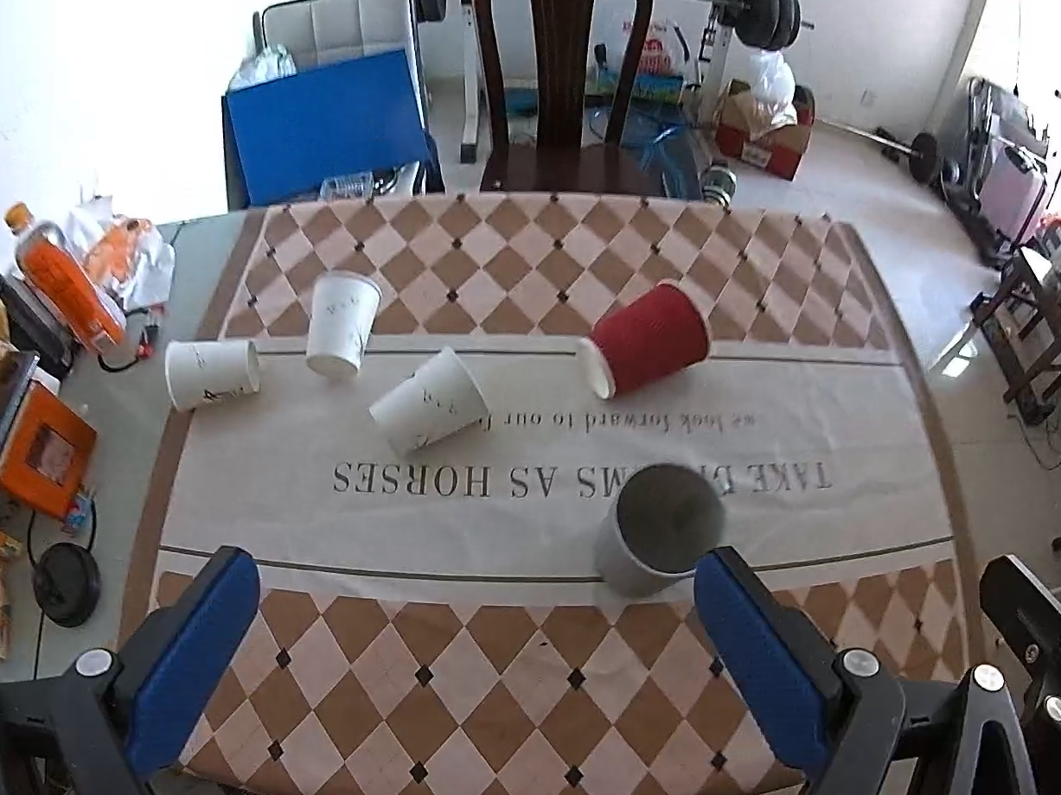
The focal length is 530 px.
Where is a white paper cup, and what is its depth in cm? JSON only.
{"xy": [427, 401], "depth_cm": 45.2}
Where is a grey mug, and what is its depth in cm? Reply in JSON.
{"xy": [660, 530], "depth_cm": 40.3}
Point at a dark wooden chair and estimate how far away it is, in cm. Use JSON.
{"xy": [561, 68], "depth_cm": 111.4}
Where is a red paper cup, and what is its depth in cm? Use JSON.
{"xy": [652, 338], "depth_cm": 46.1}
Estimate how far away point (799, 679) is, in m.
0.07
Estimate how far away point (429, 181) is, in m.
1.32
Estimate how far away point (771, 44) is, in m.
1.45
